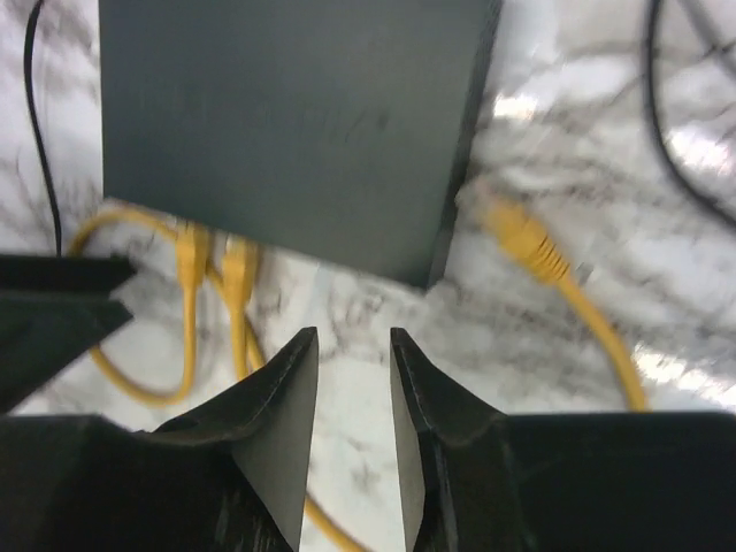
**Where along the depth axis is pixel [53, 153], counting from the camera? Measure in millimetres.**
253 millimetres.

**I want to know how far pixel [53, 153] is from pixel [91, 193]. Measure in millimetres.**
34 millimetres.

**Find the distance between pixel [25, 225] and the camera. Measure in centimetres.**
28.1 centimetres.

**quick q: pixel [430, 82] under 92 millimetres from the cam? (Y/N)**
N.

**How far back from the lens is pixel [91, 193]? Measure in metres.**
0.248 metres.

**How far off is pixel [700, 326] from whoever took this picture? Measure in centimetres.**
14.5 centimetres.

